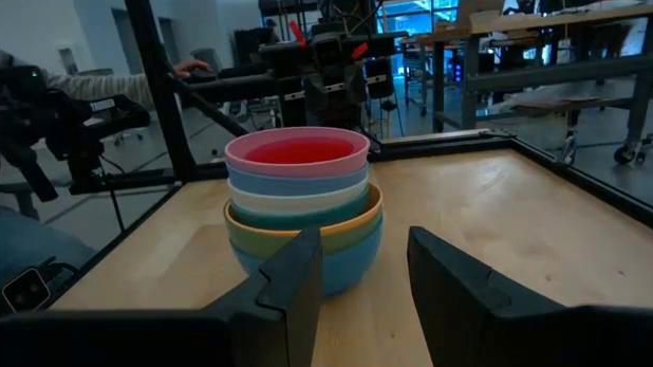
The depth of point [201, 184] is 30 inches.
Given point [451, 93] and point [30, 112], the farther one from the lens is point [451, 93].
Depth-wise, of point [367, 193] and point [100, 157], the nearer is point [367, 193].
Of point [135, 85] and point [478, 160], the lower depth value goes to point [478, 160].
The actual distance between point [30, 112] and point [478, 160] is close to 35 inches.
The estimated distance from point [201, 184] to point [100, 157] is 11 inches.
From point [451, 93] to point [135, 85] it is 113 inches.
